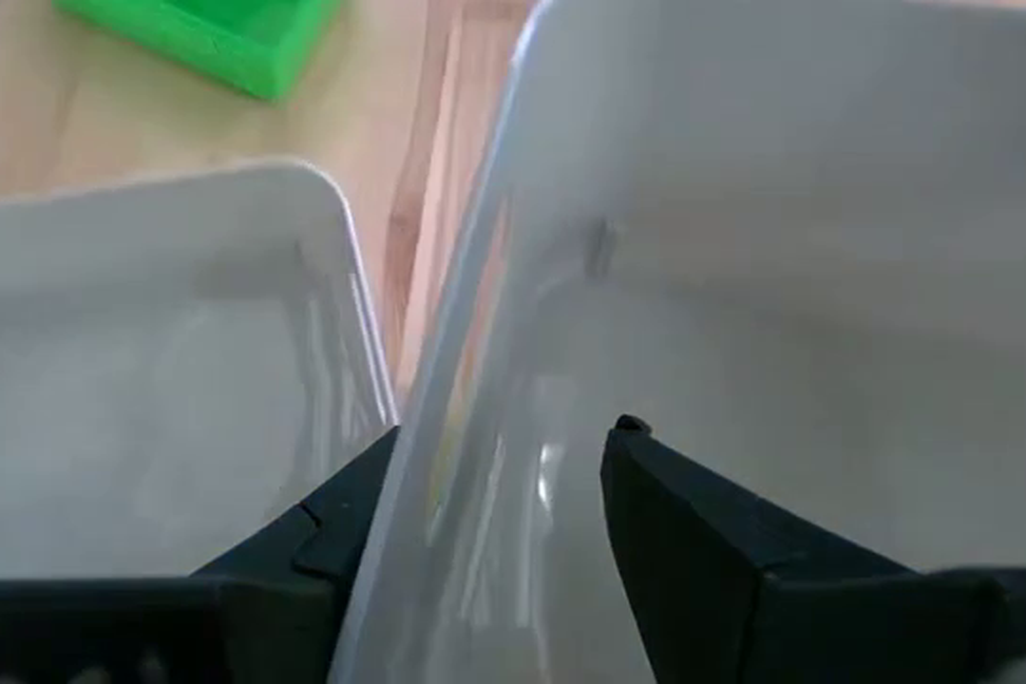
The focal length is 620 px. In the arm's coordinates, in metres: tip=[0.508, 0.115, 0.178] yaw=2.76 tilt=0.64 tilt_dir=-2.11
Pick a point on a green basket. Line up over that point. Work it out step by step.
Green basket: pixel (238, 44)
Where the gripper would land: (434, 488)
Offset right in the picture ≈ -0.091 m
Offset up in the picture ≈ 0.184 m
Picture right, in the arm's axes = (cos(yaw), sin(yaw)) = (cos(2.76), sin(2.76)) = (-0.928, 0.372)
Picture up, in the arm's axes = (-sin(yaw), cos(yaw)) = (-0.372, -0.928)
Move = offset right * picture right + offset up * picture up = -0.091 * (-0.928, 0.372) + 0.184 * (-0.372, -0.928) = (0.016, -0.205) m
New position = tip + move = (0.508, 0.115) + (0.016, -0.205) = (0.524, -0.090) m
Distance to move = sqrt(0.016^2 + (-0.205)^2) = 0.206 m
Already lined up (within 0.02 m)? 0.206 >= 0.02, so no
